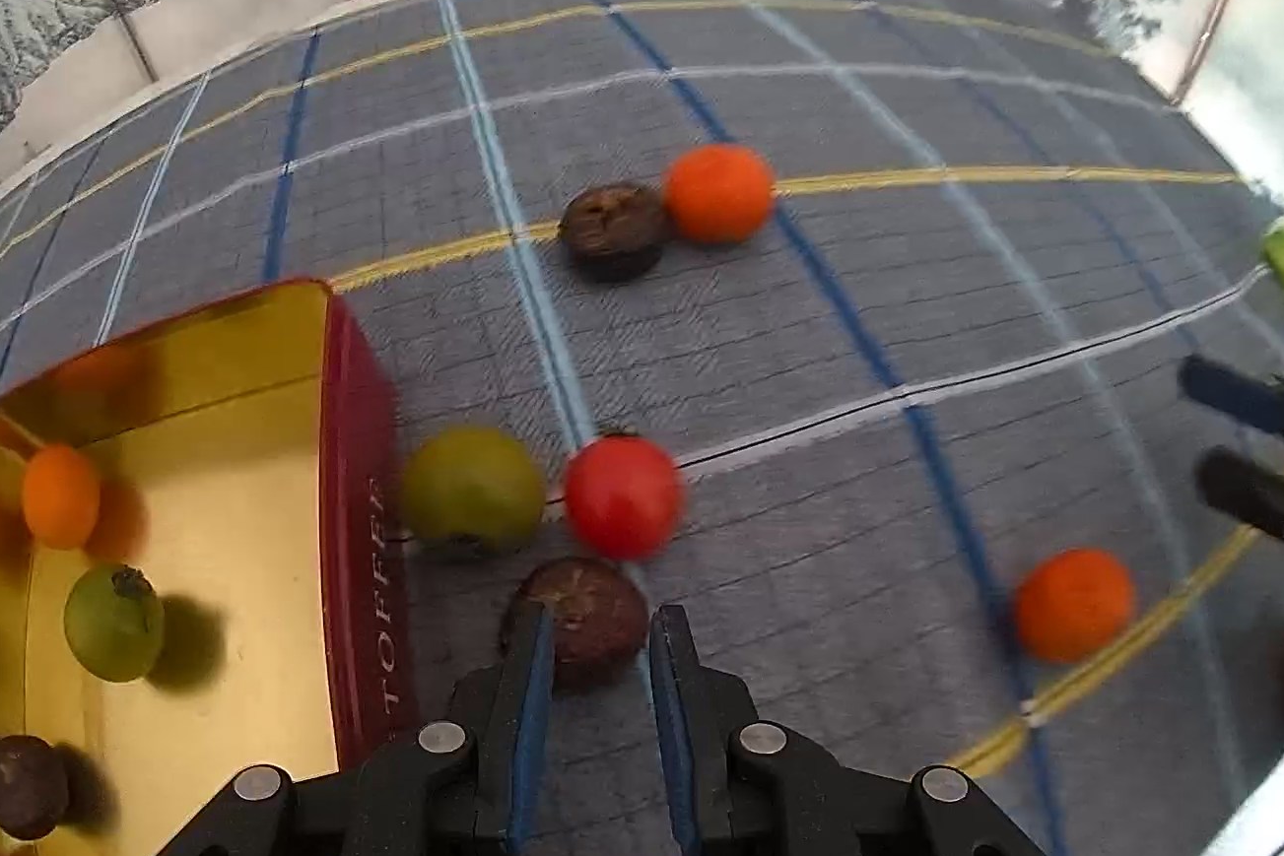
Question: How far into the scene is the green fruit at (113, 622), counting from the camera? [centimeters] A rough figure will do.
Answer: Looks like 13 centimeters.

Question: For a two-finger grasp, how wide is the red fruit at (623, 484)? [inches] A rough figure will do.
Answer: It's about 1 inch across.

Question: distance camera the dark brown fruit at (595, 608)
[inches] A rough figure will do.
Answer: It's roughly 5 inches from the lens.

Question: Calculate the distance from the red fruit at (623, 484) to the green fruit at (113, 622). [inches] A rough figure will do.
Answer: ~6 inches

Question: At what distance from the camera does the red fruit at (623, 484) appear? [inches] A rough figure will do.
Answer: Close to 6 inches.

